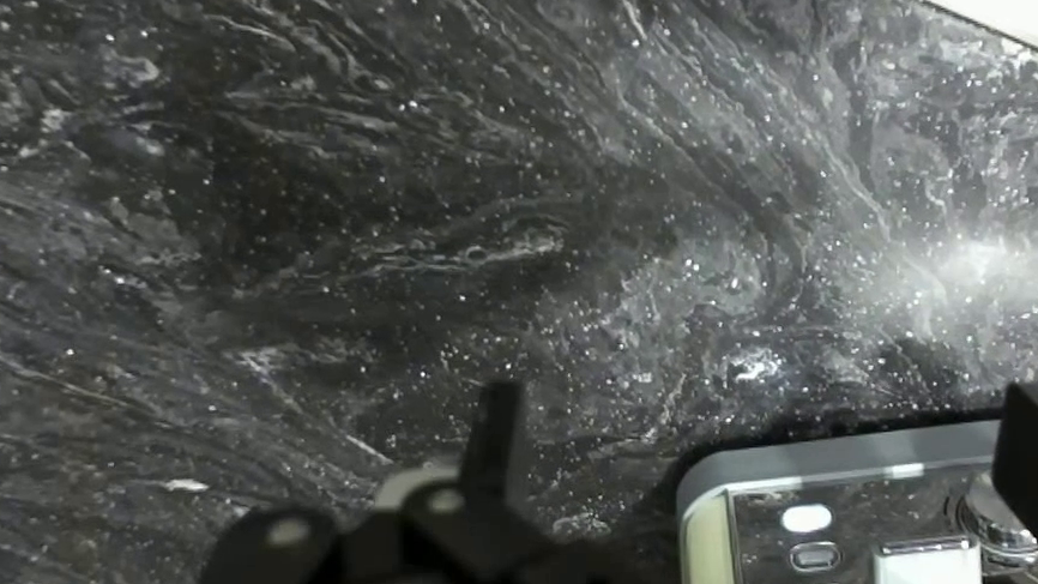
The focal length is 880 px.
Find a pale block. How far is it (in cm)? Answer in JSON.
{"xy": [928, 573], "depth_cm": 27.6}
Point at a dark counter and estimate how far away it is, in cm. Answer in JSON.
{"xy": [358, 184], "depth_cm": 29.3}
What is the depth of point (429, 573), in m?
0.11
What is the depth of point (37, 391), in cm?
34.7
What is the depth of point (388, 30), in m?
0.27
